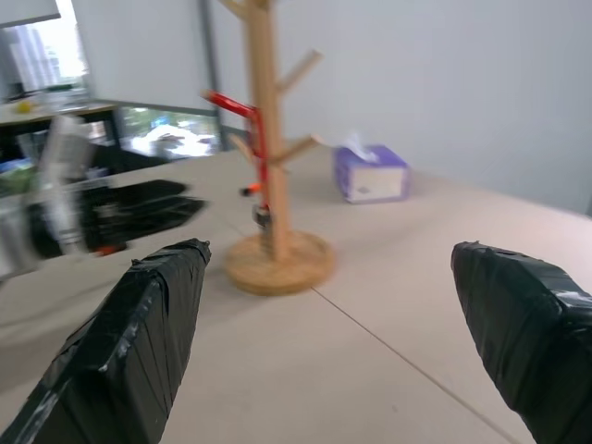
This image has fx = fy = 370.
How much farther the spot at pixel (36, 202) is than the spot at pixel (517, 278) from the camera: 20 cm.
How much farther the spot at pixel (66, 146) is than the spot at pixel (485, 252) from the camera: 19 cm.
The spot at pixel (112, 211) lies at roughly 30 cm from the camera.
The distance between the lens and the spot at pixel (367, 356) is 31 cm.
